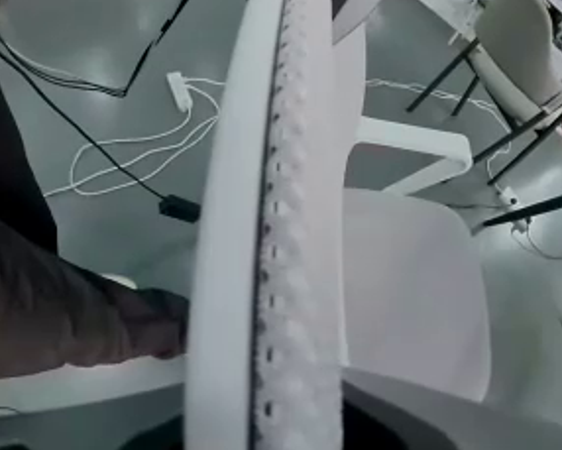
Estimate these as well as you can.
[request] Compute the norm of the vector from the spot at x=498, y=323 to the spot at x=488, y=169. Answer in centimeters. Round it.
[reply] approx. 78 cm
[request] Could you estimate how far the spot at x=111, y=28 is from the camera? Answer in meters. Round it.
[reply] approx. 1.17 m
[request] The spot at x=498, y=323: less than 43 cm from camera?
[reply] no
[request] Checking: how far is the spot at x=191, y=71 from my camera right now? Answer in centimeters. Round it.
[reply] approx. 116 cm
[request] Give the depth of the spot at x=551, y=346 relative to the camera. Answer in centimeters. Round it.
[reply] approx. 102 cm
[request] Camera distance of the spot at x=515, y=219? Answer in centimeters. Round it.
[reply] approx. 101 cm
